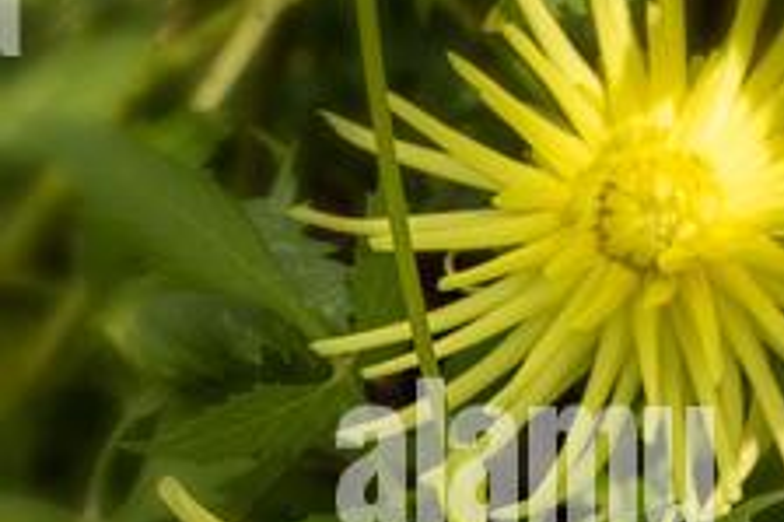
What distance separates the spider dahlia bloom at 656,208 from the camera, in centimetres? roughly 72.3 cm
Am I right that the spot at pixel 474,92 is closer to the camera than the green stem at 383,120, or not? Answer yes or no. no
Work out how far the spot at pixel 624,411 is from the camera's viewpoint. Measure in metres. roughly 0.722 m
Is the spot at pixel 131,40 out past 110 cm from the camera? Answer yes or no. no
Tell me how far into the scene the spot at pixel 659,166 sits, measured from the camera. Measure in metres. roughly 0.726 m
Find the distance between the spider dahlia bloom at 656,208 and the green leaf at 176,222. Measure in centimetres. roughly 9.1 cm
